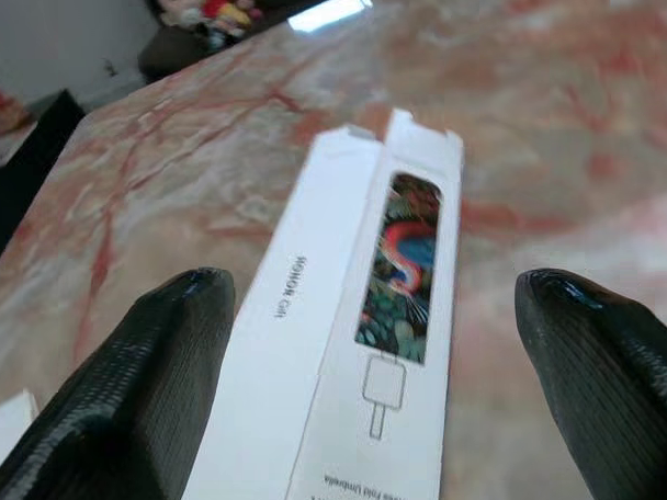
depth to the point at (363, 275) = 9.0 inches
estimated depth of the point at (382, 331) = 8.3 inches
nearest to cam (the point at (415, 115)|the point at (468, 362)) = The point at (468, 362)
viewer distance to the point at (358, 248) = 9.5 inches
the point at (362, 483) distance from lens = 6.6 inches
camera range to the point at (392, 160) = 11.4 inches
